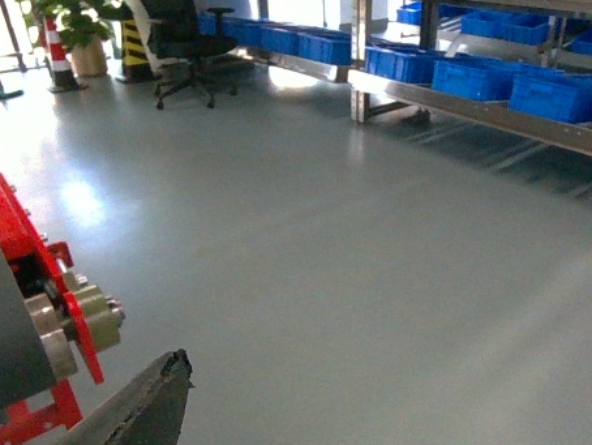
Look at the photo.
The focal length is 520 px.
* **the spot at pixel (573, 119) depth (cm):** 223.8
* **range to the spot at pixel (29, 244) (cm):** 60.8
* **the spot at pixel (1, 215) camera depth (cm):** 66.0
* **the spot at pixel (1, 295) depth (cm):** 51.8
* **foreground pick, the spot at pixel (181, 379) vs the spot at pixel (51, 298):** spot at pixel (181, 379)
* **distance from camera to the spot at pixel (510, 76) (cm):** 254.0
